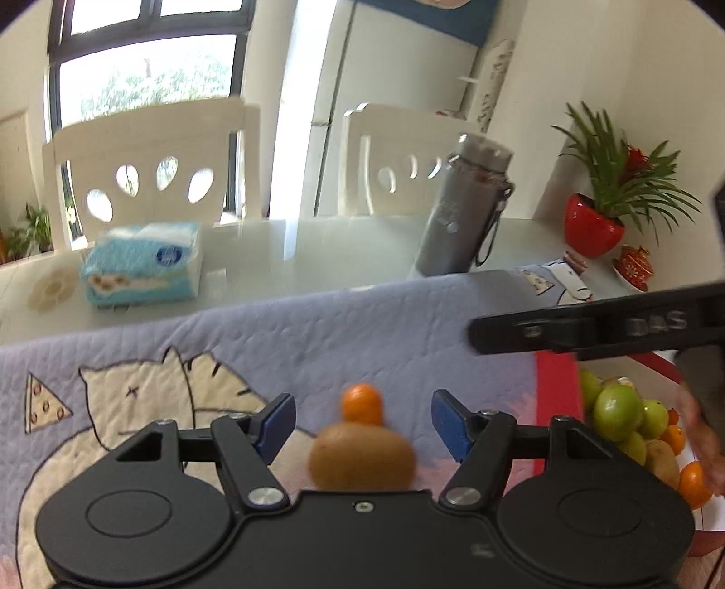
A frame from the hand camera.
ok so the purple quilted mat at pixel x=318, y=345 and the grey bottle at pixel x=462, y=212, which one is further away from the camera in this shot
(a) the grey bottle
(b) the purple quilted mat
a
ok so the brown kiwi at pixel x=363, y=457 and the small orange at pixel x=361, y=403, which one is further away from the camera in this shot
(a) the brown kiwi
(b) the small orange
b
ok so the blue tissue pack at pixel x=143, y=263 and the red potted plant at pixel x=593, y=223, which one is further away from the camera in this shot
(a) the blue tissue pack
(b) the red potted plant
b
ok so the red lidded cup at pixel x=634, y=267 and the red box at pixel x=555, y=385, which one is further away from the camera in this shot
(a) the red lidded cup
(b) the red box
a
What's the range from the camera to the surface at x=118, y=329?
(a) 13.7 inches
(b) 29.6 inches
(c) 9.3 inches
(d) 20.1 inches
c
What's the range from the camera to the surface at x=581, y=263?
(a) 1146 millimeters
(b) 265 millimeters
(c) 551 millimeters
c
